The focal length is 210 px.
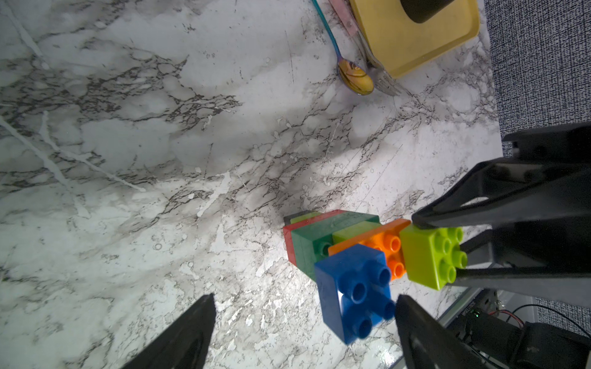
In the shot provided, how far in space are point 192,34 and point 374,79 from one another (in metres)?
0.219

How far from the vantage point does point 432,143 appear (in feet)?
1.130

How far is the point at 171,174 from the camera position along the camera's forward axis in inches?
7.01

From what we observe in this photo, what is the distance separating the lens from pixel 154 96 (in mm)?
172

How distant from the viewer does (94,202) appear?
0.511ft

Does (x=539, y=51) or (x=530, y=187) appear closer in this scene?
(x=530, y=187)

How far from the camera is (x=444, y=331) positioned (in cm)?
6.1

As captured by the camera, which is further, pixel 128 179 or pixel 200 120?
pixel 200 120

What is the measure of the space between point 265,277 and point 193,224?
88mm

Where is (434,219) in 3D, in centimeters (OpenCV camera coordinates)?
(7.7, 1.7, 12.0)

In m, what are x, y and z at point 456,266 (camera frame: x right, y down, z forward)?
(0.091, 0.043, 0.122)

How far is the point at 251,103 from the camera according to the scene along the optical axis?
0.684 feet

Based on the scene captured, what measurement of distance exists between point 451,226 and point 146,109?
0.233 meters

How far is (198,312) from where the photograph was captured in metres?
0.080

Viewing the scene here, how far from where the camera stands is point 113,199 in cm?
16.1

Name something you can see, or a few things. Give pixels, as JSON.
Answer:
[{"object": "blue brick", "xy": [355, 290]}]

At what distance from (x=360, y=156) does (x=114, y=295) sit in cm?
27.7
